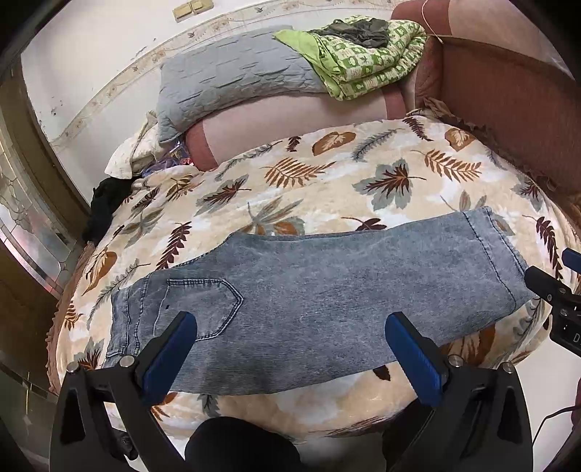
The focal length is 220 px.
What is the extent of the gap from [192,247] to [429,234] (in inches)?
16.10

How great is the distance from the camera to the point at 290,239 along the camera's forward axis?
1.125 feet

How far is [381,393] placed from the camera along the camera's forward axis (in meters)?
0.18

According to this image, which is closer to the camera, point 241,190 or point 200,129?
point 241,190

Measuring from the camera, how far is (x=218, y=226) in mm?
432

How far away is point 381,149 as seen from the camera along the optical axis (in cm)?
47.6

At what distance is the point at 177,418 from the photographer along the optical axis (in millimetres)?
214

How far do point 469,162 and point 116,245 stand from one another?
0.93 metres

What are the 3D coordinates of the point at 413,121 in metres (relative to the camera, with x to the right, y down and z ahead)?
(0.414, -0.428, 0.570)

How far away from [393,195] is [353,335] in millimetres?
264

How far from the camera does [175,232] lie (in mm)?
461

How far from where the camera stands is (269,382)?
0.20m

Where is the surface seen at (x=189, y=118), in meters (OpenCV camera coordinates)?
(-0.340, -0.441, 0.601)

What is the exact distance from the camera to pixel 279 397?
20.7 centimetres

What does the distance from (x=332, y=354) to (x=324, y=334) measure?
0.081 feet

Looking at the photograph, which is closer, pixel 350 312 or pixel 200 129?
pixel 350 312

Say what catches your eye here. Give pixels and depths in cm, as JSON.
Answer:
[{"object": "jeans", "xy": [312, 309], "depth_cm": 24.6}, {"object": "leaf-print blanket", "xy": [327, 182], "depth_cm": 43.4}]
